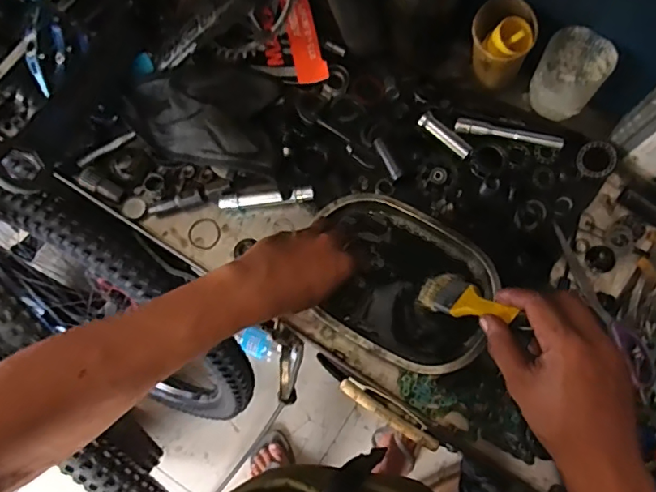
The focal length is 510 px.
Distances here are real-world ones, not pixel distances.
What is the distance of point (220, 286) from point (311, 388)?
1.012 metres

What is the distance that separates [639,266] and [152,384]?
49.9 centimetres

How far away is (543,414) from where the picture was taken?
34.6 centimetres

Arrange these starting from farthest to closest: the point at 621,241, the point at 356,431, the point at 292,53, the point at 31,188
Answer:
the point at 356,431
the point at 292,53
the point at 621,241
the point at 31,188

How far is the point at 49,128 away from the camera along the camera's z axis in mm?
506

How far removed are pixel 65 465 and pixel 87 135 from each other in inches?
19.13

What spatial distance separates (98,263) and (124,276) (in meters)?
0.043

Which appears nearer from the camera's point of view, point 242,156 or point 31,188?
point 31,188

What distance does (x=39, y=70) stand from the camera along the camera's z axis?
528mm

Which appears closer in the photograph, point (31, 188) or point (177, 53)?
point (31, 188)

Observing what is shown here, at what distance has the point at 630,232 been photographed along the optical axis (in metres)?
0.549

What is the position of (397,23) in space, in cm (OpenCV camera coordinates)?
(7.7, -24.4, 55.8)

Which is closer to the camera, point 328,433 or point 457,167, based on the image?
point 457,167

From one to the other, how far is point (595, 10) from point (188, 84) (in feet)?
1.461

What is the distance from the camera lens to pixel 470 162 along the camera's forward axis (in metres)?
0.573

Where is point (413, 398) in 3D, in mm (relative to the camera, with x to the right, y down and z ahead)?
(89, 158, 528)

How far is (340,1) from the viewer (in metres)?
0.540

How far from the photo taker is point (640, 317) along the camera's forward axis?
532 millimetres

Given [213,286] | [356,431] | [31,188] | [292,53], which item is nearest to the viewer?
[213,286]

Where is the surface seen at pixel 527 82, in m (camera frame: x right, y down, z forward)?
(0.240, -0.197, 0.597)

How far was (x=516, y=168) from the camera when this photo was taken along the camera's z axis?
580 mm

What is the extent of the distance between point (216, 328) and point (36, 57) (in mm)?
329

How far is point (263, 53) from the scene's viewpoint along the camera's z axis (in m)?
0.621
